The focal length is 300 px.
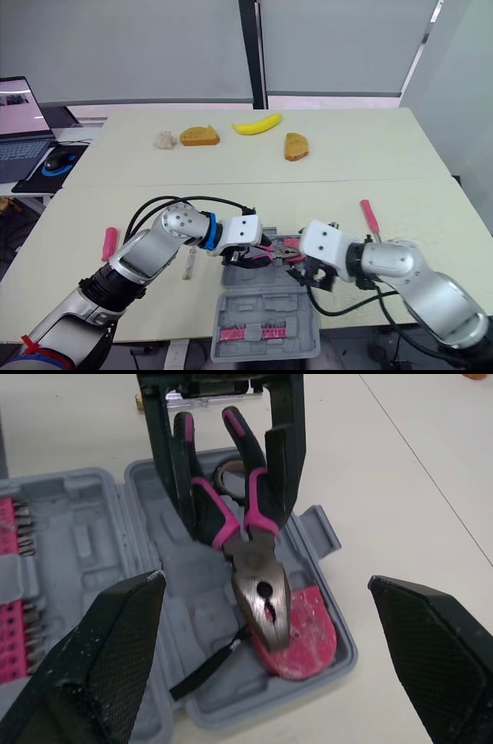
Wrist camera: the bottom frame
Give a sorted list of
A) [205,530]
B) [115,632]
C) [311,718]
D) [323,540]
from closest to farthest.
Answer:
[115,632], [205,530], [311,718], [323,540]

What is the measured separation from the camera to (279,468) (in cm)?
14.9

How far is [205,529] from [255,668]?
0.342 ft

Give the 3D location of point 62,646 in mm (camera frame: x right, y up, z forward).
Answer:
(-37, -17, 61)

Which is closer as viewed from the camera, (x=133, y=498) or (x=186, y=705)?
(x=186, y=705)

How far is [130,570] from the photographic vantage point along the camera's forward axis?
0.656 ft

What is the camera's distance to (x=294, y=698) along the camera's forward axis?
0.623 ft

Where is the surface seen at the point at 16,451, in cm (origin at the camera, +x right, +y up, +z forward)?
(-18.5, 9.0, 24.2)

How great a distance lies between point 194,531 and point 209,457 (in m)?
0.125

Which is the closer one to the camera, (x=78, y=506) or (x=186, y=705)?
(x=186, y=705)

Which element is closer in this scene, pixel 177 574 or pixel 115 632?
pixel 115 632

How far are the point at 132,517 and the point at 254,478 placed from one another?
105 mm

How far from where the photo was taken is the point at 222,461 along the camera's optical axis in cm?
25.6

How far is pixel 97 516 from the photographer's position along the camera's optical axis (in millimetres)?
222

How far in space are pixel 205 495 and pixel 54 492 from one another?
0.462 feet

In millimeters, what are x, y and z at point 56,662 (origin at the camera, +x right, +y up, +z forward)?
(-36, -19, 58)

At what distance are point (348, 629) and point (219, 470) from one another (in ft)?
0.530

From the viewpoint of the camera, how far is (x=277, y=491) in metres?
0.156

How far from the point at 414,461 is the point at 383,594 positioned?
0.302 meters

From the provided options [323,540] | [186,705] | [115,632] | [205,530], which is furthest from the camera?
[323,540]

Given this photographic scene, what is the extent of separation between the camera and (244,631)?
0.207 meters

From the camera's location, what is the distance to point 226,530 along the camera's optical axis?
148 millimetres

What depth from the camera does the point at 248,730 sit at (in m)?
0.191
